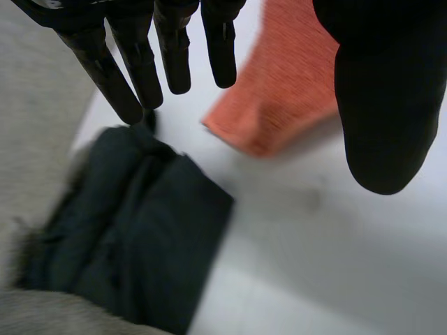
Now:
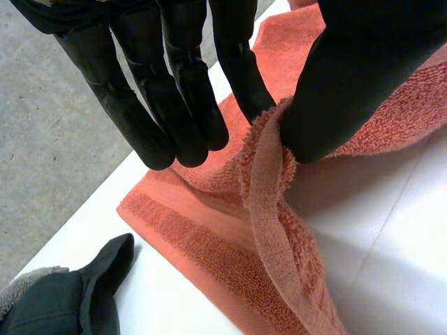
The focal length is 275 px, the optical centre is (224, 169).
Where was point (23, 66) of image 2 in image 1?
out of view
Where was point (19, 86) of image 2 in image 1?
out of view
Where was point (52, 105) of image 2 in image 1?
out of view
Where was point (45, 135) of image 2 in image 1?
[0, 78]
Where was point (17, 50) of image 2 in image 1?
out of view
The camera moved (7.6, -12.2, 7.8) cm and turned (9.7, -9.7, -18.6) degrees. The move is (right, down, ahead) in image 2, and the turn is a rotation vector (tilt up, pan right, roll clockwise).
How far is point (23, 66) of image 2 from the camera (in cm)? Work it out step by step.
Same point in image 1: out of view, so can't triangulate
Depth ≈ 48.1 cm
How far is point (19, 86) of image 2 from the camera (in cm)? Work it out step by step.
Same point in image 1: out of view, so can't triangulate
Depth ≈ 48.3 cm
